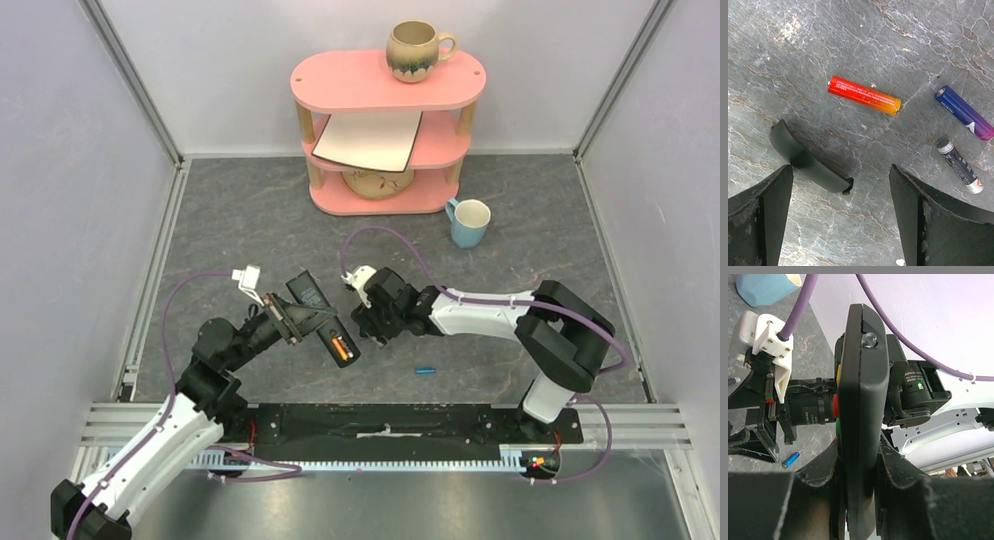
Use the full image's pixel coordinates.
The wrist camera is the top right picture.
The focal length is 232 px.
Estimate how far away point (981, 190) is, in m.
0.162
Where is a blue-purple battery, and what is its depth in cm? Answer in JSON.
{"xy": [965, 112], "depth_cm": 13.6}
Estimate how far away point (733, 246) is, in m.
0.069
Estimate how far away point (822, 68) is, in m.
0.137
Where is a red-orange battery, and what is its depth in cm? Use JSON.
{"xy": [863, 95], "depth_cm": 13.2}
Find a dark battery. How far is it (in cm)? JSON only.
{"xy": [958, 165], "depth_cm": 14.5}
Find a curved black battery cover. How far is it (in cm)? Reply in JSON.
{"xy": [808, 159], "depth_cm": 14.0}
